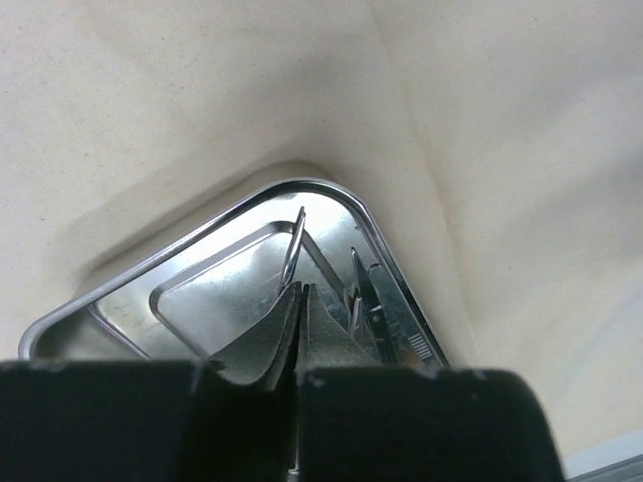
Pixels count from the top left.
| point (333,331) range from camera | 96 millimeters |
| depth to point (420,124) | 174 millimeters |
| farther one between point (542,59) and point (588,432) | point (588,432) |
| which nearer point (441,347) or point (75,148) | point (75,148) |
